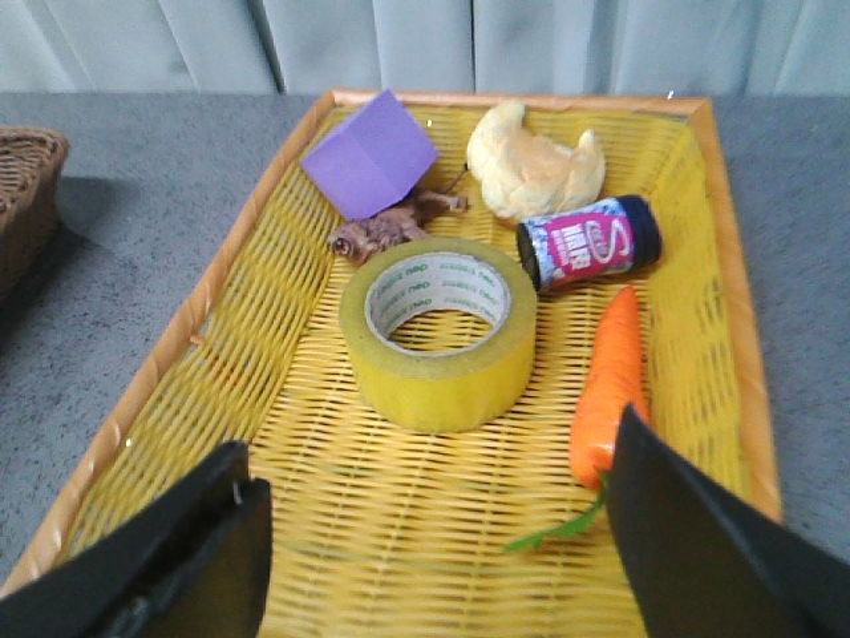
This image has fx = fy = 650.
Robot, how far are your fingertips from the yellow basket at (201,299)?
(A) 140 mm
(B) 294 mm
B
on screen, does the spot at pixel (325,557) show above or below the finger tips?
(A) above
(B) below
B
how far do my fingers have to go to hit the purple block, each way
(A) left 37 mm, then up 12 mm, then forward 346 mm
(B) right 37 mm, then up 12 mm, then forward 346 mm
A
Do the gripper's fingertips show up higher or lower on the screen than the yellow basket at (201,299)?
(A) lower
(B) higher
A
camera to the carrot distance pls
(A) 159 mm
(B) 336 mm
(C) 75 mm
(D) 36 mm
B
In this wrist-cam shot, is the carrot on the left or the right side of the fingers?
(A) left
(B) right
B
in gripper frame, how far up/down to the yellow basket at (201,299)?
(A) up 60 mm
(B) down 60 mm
B
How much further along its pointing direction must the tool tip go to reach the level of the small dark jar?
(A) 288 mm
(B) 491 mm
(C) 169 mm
A
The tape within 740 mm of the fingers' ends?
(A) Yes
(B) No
A
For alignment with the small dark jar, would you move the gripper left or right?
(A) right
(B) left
A
